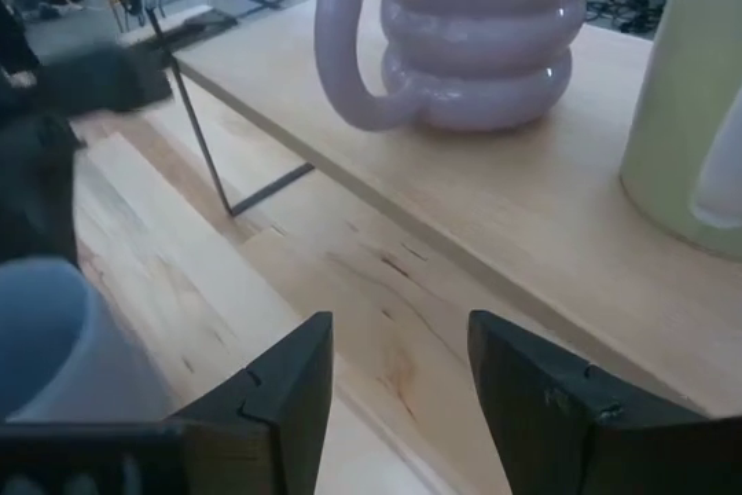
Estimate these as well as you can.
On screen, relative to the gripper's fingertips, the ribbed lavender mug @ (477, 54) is higher.
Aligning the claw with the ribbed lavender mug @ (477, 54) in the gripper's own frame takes 3.7 cm right and 6.6 cm up.
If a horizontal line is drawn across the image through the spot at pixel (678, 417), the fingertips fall above it.
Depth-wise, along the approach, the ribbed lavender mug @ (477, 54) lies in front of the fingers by 9.8 cm.
